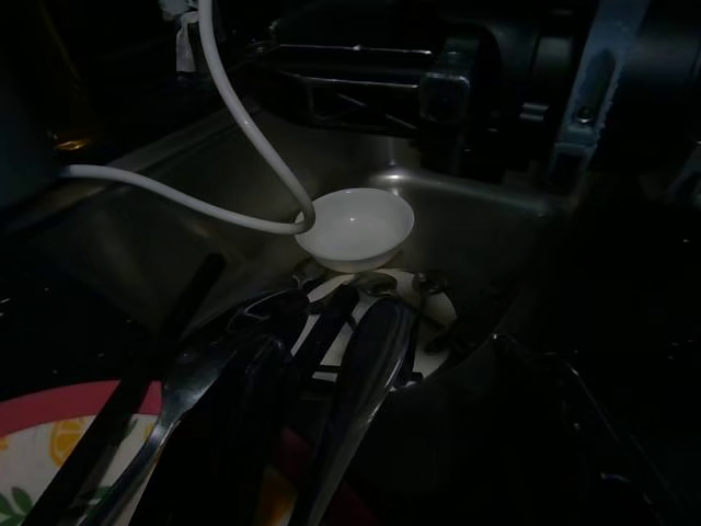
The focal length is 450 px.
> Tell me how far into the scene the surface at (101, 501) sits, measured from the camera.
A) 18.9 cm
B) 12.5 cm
B) 12.5 cm
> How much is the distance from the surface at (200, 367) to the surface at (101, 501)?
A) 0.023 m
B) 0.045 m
B) 0.045 m
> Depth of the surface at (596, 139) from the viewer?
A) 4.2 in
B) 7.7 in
A) 4.2 in
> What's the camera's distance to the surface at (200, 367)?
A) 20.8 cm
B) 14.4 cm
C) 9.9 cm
B) 14.4 cm
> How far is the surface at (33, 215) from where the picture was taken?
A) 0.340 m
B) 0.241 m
A) 0.340 m
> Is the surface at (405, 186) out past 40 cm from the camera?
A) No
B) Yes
B) Yes
